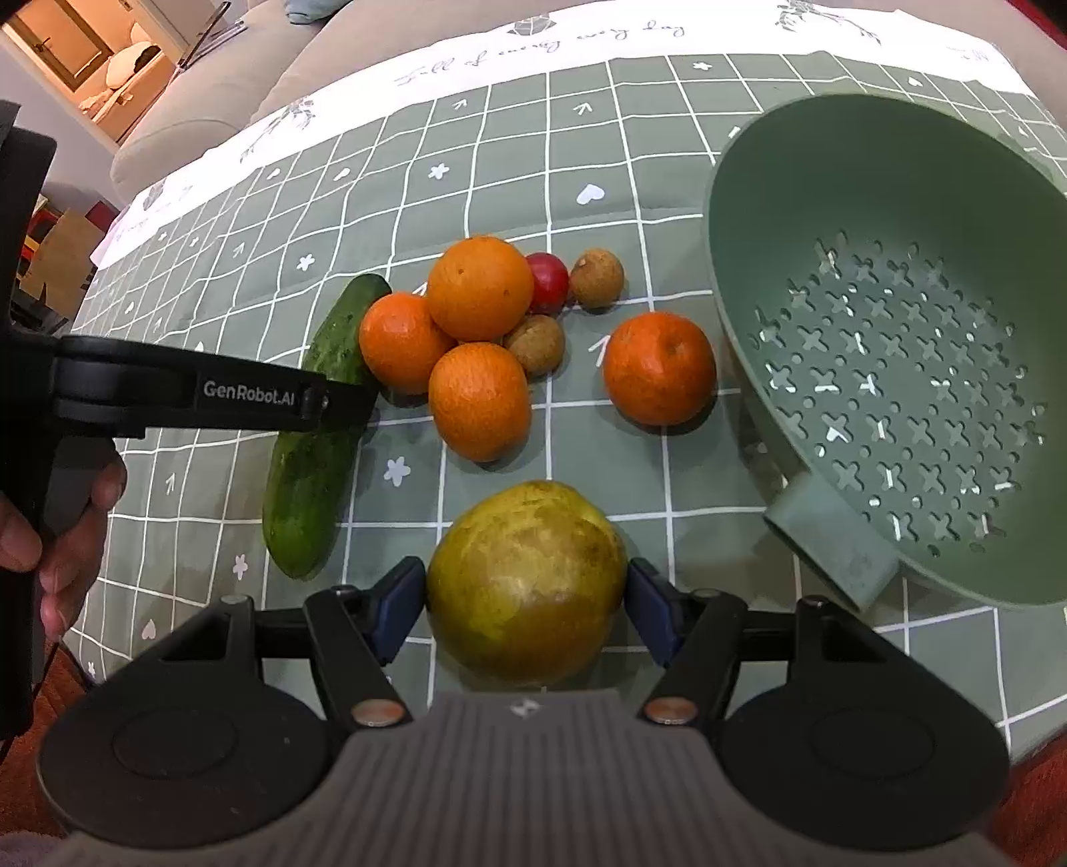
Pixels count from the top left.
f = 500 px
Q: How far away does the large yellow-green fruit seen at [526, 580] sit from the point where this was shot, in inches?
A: About 4.7in.
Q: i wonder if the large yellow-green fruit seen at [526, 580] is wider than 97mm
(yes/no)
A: no
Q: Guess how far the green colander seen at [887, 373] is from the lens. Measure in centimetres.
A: Close to 17.2cm.
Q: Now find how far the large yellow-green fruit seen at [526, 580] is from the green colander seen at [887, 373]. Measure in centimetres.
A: About 17.7cm apart.
